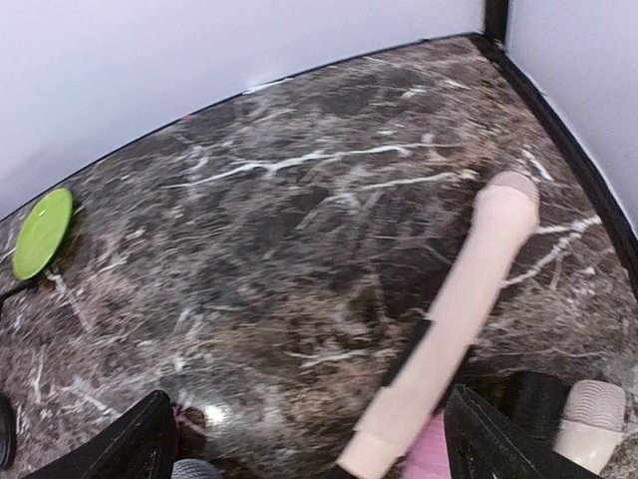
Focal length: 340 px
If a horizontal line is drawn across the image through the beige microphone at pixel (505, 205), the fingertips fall below it.
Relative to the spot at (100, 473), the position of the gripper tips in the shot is higher.
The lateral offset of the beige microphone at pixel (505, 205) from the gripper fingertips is 13.5 centimetres to the right.
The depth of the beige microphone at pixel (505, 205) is 20.9 centimetres.
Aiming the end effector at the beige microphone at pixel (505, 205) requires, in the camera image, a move up.
